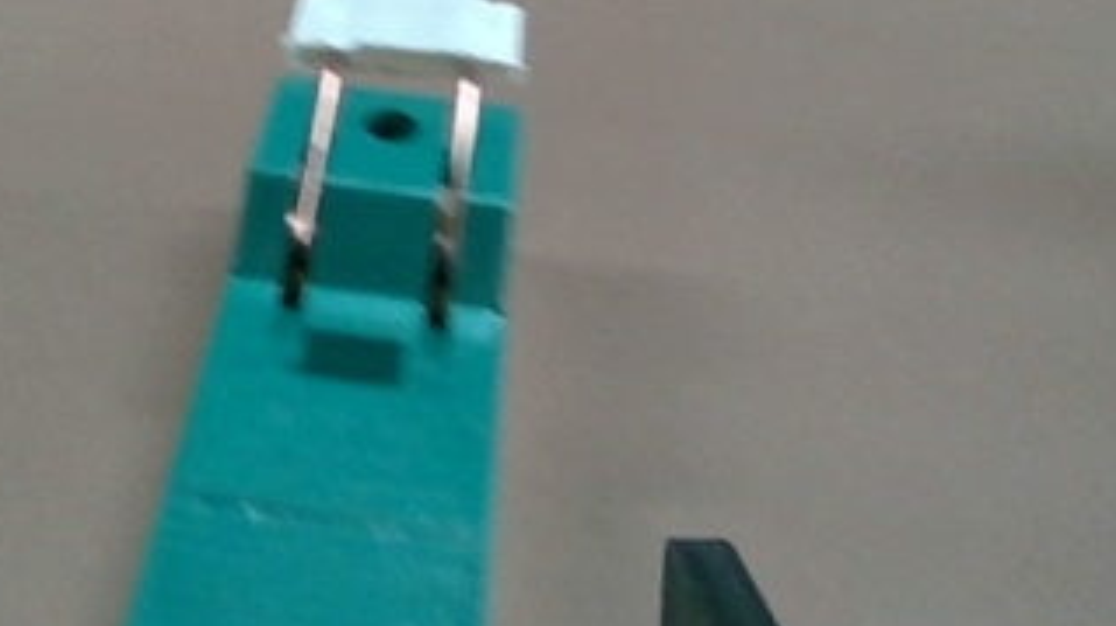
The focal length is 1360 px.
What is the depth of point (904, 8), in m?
0.36
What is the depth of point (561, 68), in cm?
32.2
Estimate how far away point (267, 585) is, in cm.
16.5
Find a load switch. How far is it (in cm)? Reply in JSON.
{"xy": [334, 456], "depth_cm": 18.2}
